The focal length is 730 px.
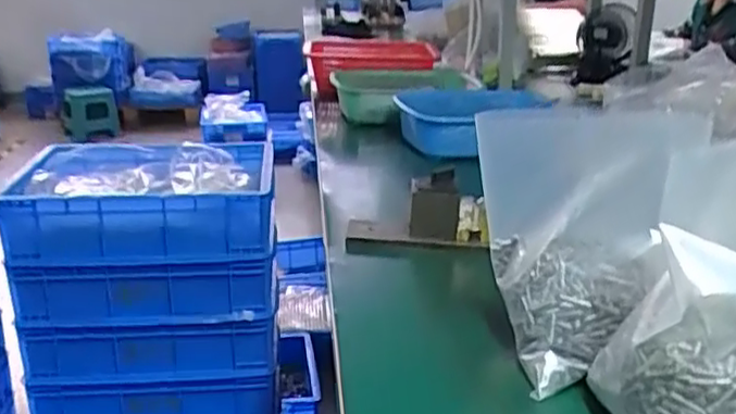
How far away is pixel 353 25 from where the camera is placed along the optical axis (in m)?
2.628

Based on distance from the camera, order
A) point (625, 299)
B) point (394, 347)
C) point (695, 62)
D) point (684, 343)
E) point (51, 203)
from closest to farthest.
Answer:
point (684, 343) < point (625, 299) < point (394, 347) < point (51, 203) < point (695, 62)

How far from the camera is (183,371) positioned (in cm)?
115.9

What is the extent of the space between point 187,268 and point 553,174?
2.205ft

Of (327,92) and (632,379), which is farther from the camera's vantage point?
(327,92)

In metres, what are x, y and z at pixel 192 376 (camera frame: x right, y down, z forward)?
(-0.280, 0.271, 1.162)

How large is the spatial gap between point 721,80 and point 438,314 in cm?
78.1

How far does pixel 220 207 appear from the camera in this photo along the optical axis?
41.93 inches

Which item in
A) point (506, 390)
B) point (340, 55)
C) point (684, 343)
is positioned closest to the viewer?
point (684, 343)

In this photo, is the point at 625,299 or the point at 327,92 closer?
the point at 625,299

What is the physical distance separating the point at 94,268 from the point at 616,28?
116.8cm

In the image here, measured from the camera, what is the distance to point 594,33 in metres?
1.607

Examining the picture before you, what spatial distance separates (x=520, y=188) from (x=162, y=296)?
692 millimetres

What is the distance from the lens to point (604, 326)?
571 millimetres

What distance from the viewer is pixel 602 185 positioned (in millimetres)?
560

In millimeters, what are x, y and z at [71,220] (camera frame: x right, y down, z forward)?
(-439, 19, 1069)

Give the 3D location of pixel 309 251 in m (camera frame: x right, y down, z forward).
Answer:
(-0.196, 0.148, 2.424)

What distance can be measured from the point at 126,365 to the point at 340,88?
61.2 cm

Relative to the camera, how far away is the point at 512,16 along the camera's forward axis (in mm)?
1582

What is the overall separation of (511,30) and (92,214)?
3.168 ft

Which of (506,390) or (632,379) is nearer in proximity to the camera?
(632,379)

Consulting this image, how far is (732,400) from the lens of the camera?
0.450 meters

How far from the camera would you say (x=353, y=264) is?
807 millimetres
